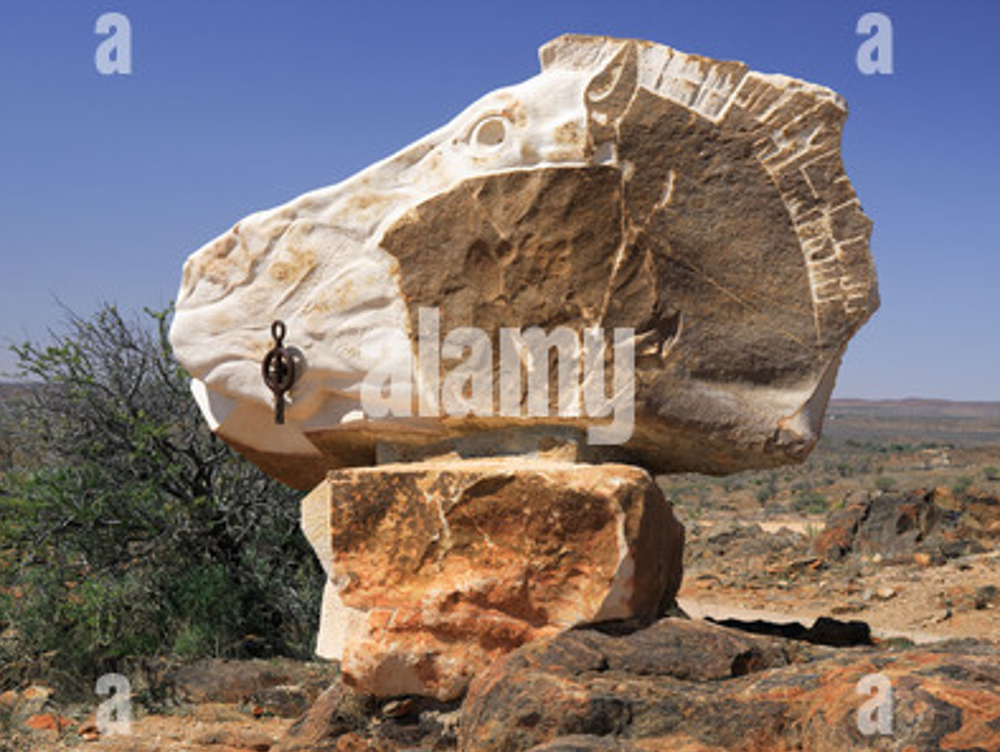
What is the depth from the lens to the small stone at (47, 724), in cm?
500.6
